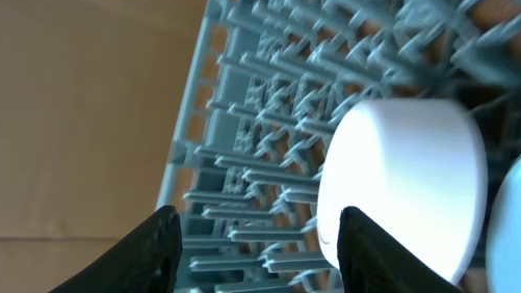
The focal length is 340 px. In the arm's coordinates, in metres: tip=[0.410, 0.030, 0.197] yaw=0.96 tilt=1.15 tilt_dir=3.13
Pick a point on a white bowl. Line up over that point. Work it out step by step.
White bowl: at (402, 174)
Where the gripper would land: (417, 234)
Gap right in the picture ≈ 0.001 m
Gap up in the picture ≈ 0.026 m
Picture right, in the arm's axes = (cos(yaw), sin(yaw)) = (cos(0.96), sin(0.96)) = (0.574, 0.819)
Picture up, in the arm's axes = (-sin(yaw), cos(yaw)) = (-0.819, 0.574)
Move = gap right × picture right + gap up × picture up = 0.001 × (0.574, 0.819) + 0.026 × (-0.819, 0.574) = (-0.021, 0.016) m
Target = tip + move = (0.410, 0.030) + (-0.021, 0.016) = (0.389, 0.046) m
Length of the move = √((-0.021)² + 0.016²) = 0.026 m
Lined up before the move (within 0.02 m)? 0.026 ≥ 0.02, so no
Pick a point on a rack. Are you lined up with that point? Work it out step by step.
Rack: at (336, 43)
Where the gripper would land: (417, 234)
Gap right in the picture ≈ -0.099 m
Gap up in the picture ≈ 0.191 m
Picture right, in the arm's axes = (cos(yaw), sin(yaw)) = (cos(0.96), sin(0.96)) = (0.574, 0.819)
Picture up, in the arm's axes = (-sin(yaw), cos(yaw)) = (-0.819, 0.574)
Move = gap right × picture right + gap up × picture up = -0.099 × (0.574, 0.819) + 0.191 × (-0.819, 0.574) = (-0.213, 0.029) m
Target = tip + move = (0.410, 0.030) + (-0.213, 0.029) = (0.197, 0.059) m
Length of the move = √((-0.213)² + 0.029²) = 0.215 m
Lined up (within 0.02 m)? 0.215 ≥ 0.02, so no
